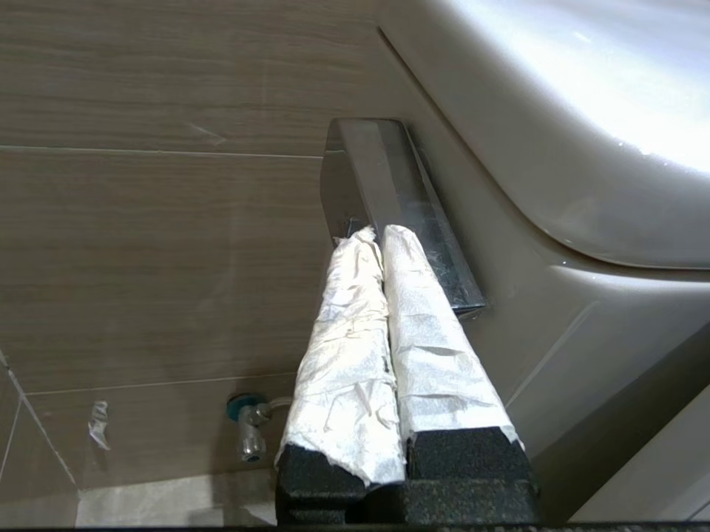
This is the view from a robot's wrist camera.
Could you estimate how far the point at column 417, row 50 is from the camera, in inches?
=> Roughly 6.6 inches.
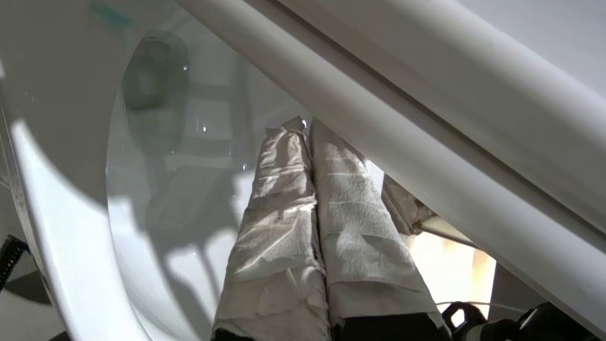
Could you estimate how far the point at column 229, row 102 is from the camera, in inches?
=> Roughly 20.7 inches.
